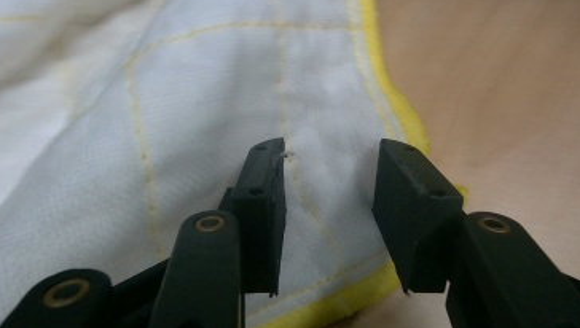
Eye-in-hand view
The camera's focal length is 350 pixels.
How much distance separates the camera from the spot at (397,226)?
Roughly 8 centimetres.
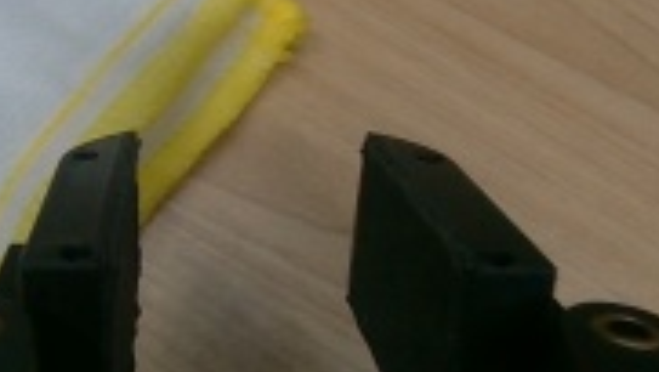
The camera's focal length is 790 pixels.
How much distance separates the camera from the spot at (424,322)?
Roughly 8 centimetres.
